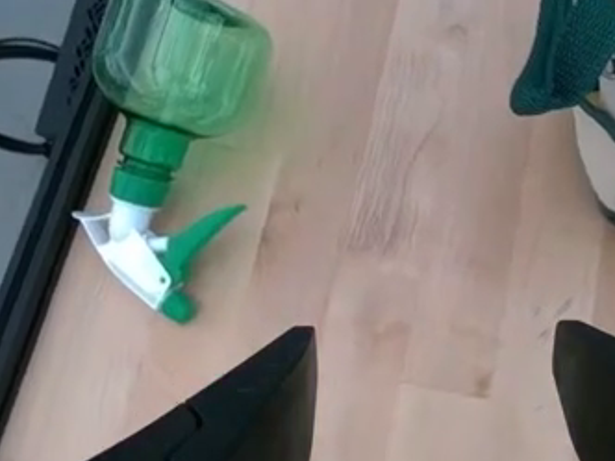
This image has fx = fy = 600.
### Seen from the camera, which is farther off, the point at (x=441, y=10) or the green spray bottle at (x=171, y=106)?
the point at (x=441, y=10)

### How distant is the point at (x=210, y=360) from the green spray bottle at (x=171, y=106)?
0.136 m

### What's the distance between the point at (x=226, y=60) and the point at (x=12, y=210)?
1.198 m

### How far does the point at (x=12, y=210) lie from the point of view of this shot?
1.370 m

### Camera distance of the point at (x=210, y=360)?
0.333 m

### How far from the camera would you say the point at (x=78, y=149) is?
0.364 m

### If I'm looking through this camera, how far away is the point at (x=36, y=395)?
0.346 m

